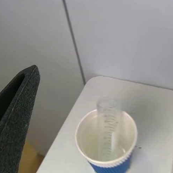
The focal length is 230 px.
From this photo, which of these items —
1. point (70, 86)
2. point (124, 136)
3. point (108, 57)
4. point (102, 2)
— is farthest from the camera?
point (70, 86)

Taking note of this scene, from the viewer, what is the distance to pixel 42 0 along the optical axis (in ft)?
1.313

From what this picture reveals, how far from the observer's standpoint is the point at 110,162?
0.918 ft

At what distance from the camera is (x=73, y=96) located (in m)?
0.631

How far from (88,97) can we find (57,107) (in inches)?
11.29

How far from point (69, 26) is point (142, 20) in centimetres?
14.3

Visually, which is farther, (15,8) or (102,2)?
(15,8)

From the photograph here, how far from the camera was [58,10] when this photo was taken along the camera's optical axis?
0.401 m

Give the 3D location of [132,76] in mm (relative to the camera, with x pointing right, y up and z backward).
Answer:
(94, 20, -455)

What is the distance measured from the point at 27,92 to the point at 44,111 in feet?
2.339

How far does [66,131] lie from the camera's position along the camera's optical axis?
42.3 centimetres

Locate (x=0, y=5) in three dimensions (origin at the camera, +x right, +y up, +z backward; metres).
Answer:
(-0.167, 0.160, -0.462)

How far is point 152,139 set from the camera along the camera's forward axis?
37.9 cm

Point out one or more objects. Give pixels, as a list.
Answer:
- empty clear tube [108, 122]

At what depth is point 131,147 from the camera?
0.277m

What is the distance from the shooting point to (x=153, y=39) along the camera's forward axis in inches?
14.13

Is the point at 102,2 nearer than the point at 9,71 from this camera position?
Yes

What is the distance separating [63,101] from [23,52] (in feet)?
0.628
